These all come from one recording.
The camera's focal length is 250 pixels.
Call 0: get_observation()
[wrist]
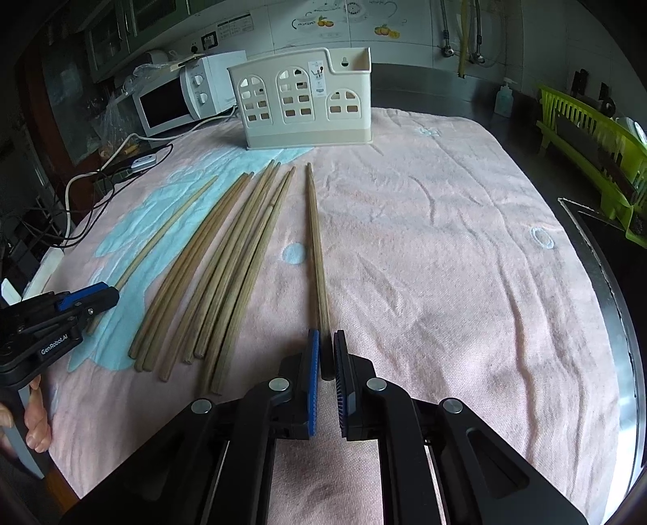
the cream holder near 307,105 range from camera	27.4 cm
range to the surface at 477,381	10.6 cm
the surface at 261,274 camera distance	17.3 cm
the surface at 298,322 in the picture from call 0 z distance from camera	14.5 cm
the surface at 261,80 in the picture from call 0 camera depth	25.0 cm
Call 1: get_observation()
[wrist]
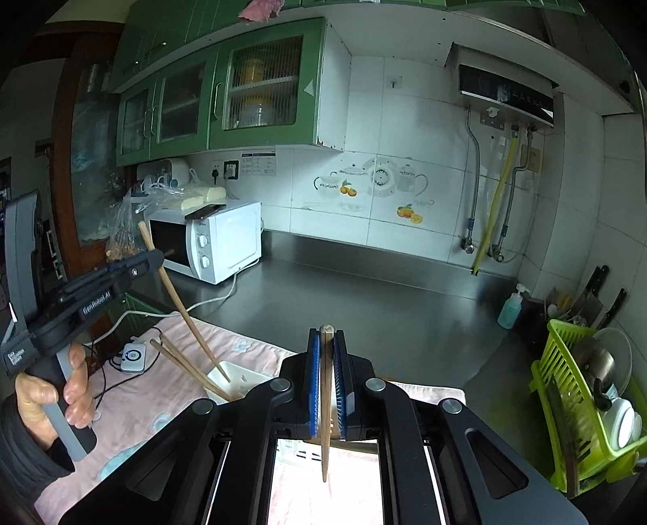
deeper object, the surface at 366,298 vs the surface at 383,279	the surface at 383,279
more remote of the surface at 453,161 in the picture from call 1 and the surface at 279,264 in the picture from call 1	the surface at 279,264 in the picture from call 1
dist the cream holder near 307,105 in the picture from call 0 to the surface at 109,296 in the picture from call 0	31.9 cm
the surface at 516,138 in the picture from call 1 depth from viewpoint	54.8 cm
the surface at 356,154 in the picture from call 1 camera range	84.2 cm
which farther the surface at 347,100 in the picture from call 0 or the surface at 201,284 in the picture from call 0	the surface at 347,100 in the picture from call 0
